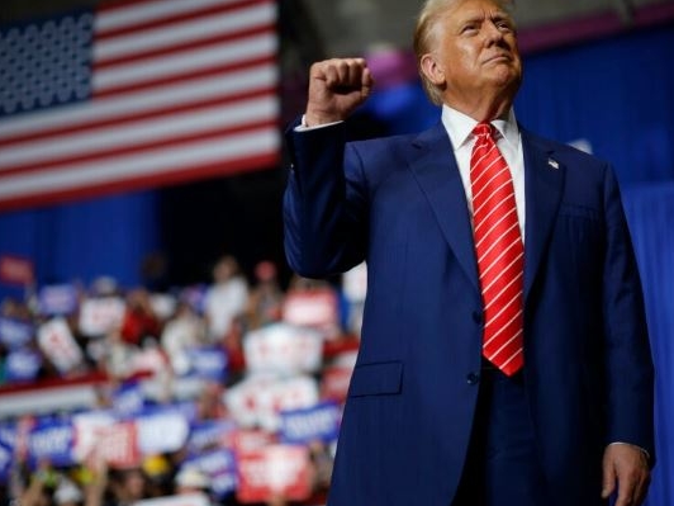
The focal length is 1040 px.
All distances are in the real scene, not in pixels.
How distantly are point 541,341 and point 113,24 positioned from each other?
719 centimetres

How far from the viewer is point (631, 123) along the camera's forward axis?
8.92 metres

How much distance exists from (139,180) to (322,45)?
3.34 metres

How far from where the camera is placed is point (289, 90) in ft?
32.4

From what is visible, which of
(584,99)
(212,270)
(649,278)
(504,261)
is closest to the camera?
(504,261)

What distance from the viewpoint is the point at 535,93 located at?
9446 mm

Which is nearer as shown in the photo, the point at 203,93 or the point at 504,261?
the point at 504,261

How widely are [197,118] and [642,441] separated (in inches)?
249

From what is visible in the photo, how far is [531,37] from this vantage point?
9.53m

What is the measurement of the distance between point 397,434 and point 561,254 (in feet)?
1.14

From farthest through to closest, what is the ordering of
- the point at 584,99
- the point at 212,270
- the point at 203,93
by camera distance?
the point at 212,270 → the point at 584,99 → the point at 203,93

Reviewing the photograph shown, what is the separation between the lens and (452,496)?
52.2 inches

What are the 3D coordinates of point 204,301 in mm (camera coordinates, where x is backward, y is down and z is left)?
(-8807, 407, 1120)

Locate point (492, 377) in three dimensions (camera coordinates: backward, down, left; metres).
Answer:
(-1.40, 0.17, -0.21)

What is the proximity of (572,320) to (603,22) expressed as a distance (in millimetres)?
8377

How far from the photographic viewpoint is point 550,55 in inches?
376

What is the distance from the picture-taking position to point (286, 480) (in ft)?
19.9

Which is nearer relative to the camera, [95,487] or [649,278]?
[649,278]

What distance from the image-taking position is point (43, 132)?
8.05 meters

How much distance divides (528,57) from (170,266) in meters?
4.23

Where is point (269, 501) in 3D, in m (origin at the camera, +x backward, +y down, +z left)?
(-6.04, 1.44, 0.39)

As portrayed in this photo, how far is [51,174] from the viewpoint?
791 centimetres

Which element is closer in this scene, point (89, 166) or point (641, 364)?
point (641, 364)
